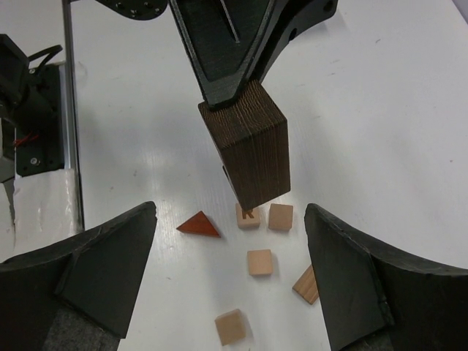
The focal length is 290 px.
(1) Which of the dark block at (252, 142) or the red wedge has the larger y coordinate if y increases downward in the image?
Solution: The red wedge
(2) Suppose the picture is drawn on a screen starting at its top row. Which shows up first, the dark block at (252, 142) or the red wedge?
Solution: The dark block
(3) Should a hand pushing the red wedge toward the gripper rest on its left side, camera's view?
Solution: Yes
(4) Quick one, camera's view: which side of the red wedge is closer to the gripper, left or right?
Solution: Right
